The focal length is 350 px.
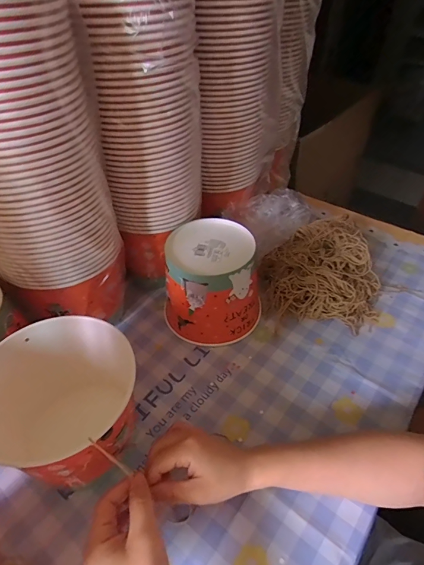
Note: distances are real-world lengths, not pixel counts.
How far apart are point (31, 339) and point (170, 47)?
360 mm

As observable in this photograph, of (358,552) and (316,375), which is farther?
(316,375)

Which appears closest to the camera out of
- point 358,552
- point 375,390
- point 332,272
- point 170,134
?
point 358,552

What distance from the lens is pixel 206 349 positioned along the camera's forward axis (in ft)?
1.769

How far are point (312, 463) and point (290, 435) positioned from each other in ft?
0.284

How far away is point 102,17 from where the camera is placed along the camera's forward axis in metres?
0.346

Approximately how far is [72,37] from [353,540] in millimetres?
579

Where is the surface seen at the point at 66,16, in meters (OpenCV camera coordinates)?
(-0.132, -0.240, 0.318)

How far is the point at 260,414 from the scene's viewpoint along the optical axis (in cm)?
46.7

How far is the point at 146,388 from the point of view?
495 mm

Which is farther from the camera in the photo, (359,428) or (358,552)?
(359,428)

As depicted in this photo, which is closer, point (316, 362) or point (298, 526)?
point (298, 526)

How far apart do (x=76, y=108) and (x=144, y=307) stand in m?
0.331

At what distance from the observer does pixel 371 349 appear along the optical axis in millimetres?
541

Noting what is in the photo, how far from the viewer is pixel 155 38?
0.362 meters

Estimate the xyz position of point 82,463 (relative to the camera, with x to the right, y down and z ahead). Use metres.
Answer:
(-0.126, 0.177, 0.344)

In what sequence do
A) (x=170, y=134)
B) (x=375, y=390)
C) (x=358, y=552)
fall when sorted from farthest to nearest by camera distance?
1. (x=375, y=390)
2. (x=170, y=134)
3. (x=358, y=552)

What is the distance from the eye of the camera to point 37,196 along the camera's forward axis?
36.3 cm

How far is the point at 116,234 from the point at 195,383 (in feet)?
0.776

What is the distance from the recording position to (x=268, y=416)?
1.524 ft

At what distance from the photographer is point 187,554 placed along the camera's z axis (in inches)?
14.18

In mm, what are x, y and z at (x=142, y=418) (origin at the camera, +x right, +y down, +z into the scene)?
(-92, 181, 467)

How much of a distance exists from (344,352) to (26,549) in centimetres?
46.6
